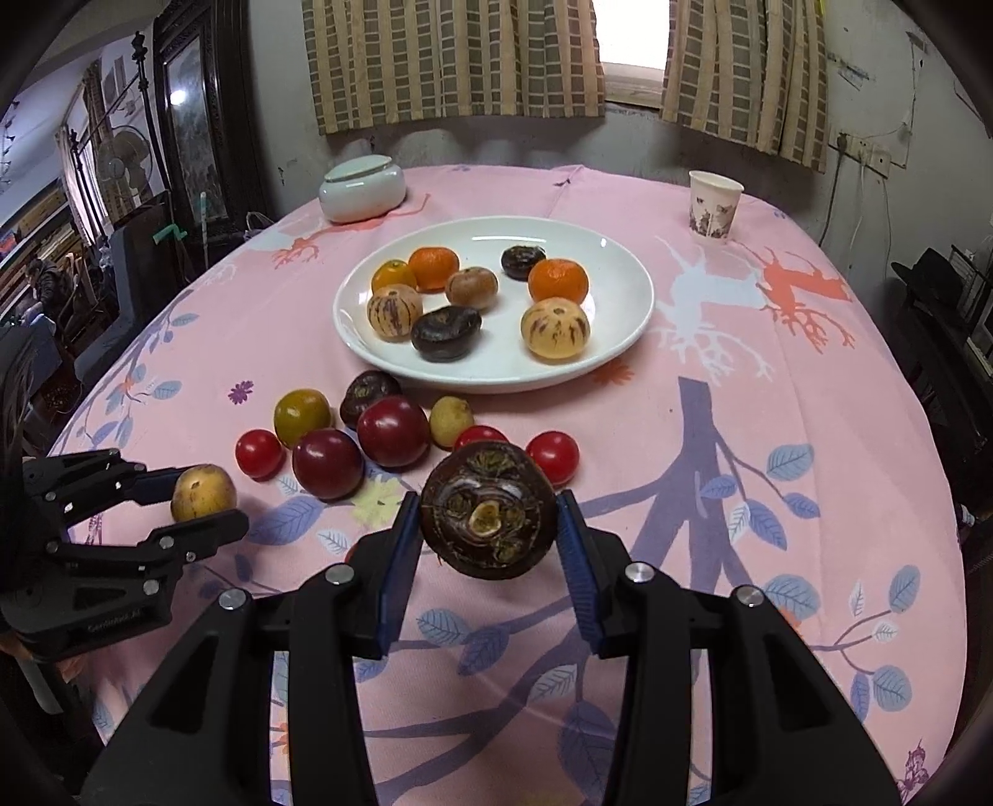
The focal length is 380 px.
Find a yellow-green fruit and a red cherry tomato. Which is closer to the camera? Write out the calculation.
Yellow-green fruit: at (450, 415), depth: about 21.1 cm
Red cherry tomato: at (553, 451), depth: about 19.0 cm
Depths: 19.0 < 21.1
Closer: red cherry tomato
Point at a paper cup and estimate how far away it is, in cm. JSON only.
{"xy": [715, 197], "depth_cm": 34.3}
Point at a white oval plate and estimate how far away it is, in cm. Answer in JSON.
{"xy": [619, 306], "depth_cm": 28.6}
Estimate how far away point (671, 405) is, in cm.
23.1
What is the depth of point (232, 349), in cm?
30.9
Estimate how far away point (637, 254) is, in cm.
36.8
